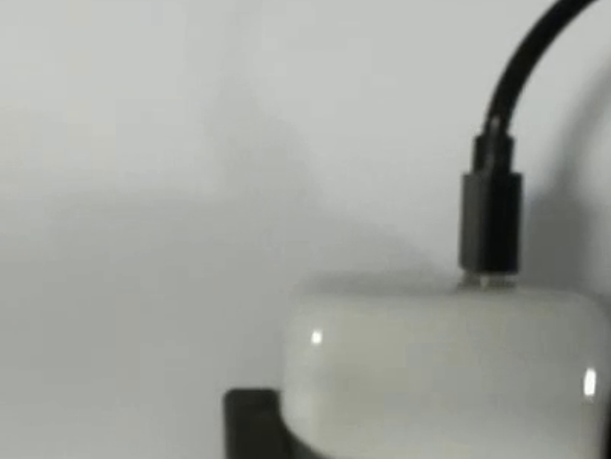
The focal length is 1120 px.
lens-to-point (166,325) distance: 18.6 cm
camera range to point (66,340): 18.5 cm
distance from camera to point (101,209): 19.2 cm
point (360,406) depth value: 15.1 cm
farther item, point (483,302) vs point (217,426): point (217,426)
